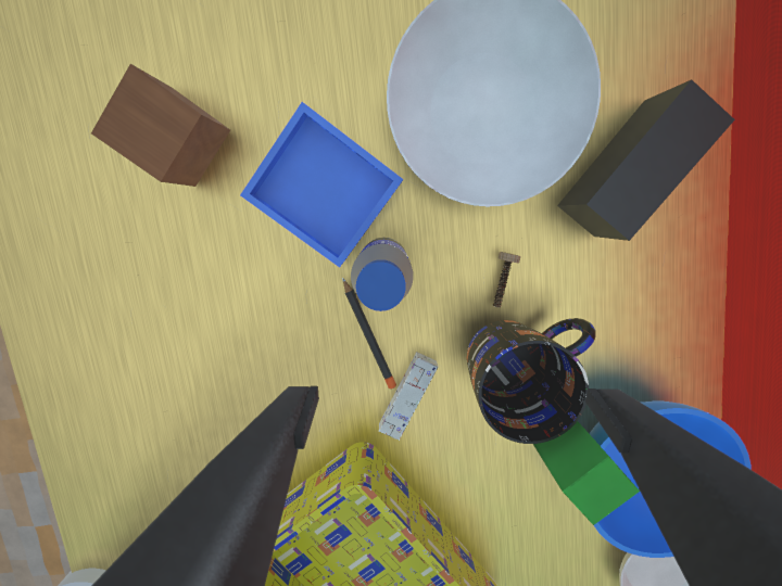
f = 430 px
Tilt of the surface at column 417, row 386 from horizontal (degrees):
0°
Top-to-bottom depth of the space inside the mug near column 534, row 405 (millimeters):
82 millimetres
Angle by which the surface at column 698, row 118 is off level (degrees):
0°
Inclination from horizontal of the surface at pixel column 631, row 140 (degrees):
90°
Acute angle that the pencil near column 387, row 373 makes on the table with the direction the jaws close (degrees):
67°
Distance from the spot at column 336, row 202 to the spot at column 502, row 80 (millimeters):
175 millimetres
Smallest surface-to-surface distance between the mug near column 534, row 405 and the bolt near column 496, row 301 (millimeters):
14 millimetres
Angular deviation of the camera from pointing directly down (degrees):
11°
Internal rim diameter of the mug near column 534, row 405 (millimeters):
80 millimetres
